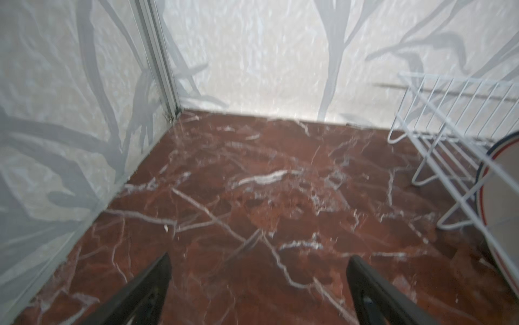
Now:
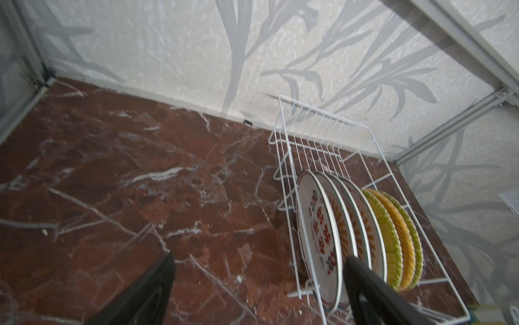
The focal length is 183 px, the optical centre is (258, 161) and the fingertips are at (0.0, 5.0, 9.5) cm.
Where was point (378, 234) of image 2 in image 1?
out of view
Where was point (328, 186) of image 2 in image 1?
out of view
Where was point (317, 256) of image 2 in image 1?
out of view
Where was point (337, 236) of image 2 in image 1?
out of view
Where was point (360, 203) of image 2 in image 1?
out of view
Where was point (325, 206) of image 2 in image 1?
out of view
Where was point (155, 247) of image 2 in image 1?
[267, 260]
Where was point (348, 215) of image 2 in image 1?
out of view
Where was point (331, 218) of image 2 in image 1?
out of view
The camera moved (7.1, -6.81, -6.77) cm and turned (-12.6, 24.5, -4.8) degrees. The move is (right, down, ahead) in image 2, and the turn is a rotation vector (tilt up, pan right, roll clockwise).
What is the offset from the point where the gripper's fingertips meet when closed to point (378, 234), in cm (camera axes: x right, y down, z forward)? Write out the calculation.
Same point in image 1: out of view, so can't triangulate
Depth ≈ 26.4 cm
Right of the camera ≈ 17.3 cm
Down from the camera ≈ 9.9 cm
From the fingertips = (right, down, depth) − fingertips = (17.3, 9.9, 26.4) − (0.0, 5.0, 9.5) = (17.3, 4.9, 16.9) cm
If I closed now, would that point be between the fingertips? no
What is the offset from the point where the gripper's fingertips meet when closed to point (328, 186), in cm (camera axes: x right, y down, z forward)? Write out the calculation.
Same point in image 1: out of view, so can't triangulate
Depth ≈ 28.4 cm
Right of the camera ≈ 10.8 cm
Down from the camera ≈ 3.6 cm
From the fingertips = (right, down, depth) − fingertips = (10.8, 3.6, 28.4) − (0.0, 5.0, 9.5) = (10.8, -1.4, 18.9) cm
If I closed now, would that point be between the fingertips? no
